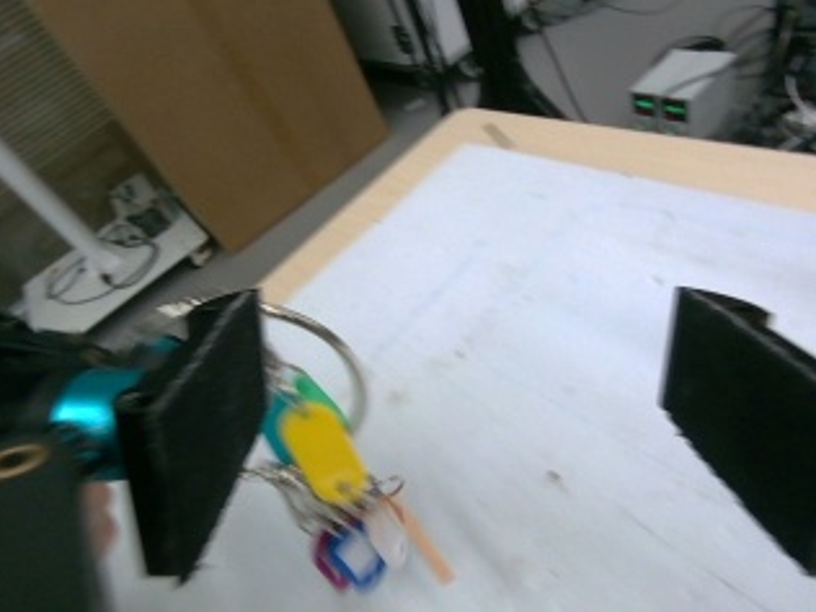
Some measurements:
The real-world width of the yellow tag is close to 2 cm.
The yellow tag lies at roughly 21 cm from the camera.
